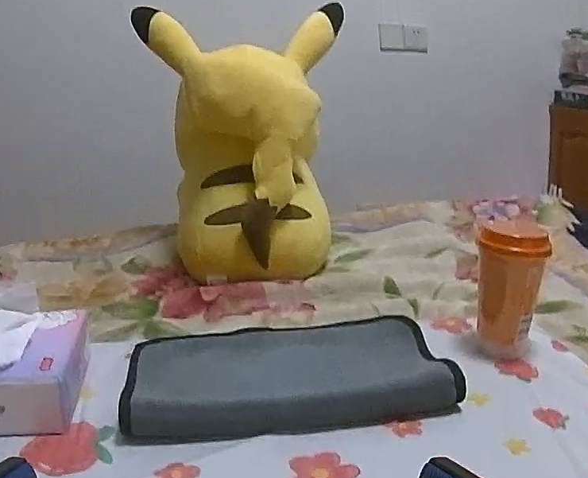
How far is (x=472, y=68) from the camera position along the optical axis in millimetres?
1958

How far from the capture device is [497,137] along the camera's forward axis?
2.04 meters

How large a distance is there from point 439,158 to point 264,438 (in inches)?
67.31

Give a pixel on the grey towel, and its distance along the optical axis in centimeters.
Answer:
(291, 379), 52.8 centimeters

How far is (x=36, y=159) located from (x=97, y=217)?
0.898 ft

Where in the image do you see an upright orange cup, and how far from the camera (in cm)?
(512, 281), 57.9 cm

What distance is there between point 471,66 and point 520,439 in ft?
5.71

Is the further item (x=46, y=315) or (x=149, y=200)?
(x=149, y=200)

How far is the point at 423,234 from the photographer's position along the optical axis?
3.614ft

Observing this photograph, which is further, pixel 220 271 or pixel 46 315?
pixel 220 271

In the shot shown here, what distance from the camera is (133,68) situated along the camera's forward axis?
173.2cm

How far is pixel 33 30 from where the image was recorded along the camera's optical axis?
1.63m

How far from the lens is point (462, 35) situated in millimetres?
1918

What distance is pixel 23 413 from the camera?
446mm

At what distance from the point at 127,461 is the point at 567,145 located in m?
1.98

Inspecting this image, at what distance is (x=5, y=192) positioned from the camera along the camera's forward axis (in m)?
1.74

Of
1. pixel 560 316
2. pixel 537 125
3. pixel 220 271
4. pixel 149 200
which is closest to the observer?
pixel 560 316

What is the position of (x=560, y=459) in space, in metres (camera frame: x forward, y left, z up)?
(0.424, -0.223, -0.170)

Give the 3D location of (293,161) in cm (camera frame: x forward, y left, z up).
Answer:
(84.9, 0.0, 11.2)

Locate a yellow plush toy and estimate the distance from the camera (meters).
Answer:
[249,157], 0.858 meters

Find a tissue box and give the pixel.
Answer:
[28, 373]
